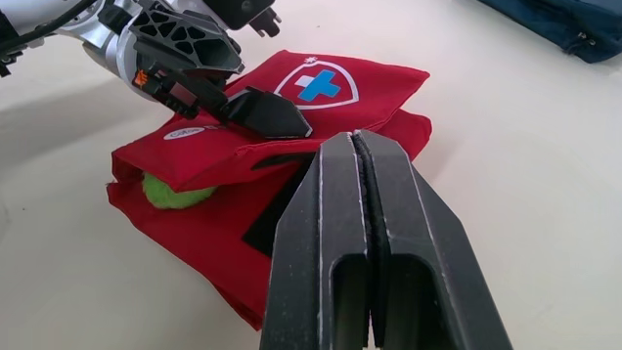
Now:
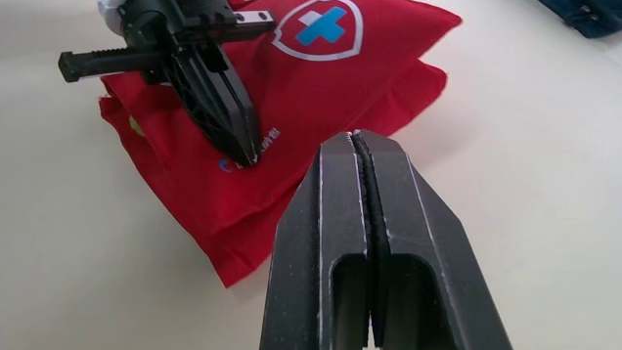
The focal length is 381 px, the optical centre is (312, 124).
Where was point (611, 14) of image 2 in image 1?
[608, 38]
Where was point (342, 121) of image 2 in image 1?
hidden
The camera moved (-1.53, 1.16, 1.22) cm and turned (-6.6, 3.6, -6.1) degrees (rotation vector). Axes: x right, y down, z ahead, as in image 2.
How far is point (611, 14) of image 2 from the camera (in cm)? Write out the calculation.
Match in image 1: (608, 38)
Lens distortion: small
Corrected for the turn = (608, 38) rotated by (6.6, -3.6, 6.1) degrees = (588, 26)
Shift in x = 588 − 611 = -23 px
Pixels from centre = 588 − 312 = 276 px
Depth = (focal length × move right − pixels from centre × move ahead) / shift = (381 × (-1.53) − 276 × 1.22) / (-23) = (-582.93 − 336.72) / (-23) = -919.65 / (-23) = 40.0 cm
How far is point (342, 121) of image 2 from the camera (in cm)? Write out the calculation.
Match in image 1: hidden, so can't triangulate
Estimated depth ≈ 20.6 cm
